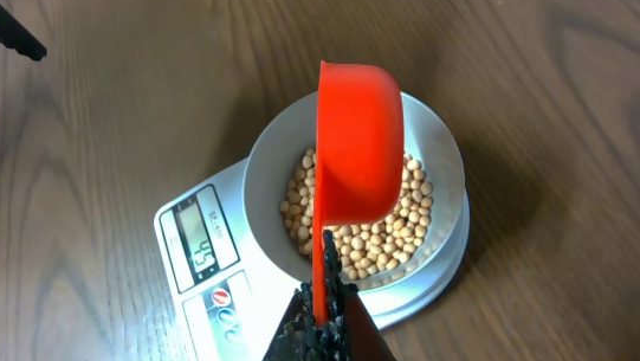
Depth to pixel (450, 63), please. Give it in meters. 0.313 m
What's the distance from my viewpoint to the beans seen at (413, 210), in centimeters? 22.7 cm
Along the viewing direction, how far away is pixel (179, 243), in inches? 11.4 in
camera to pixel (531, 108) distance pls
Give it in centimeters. 28.5 cm
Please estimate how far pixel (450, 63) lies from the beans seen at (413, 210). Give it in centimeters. 15.0 cm
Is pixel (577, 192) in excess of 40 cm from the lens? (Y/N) N
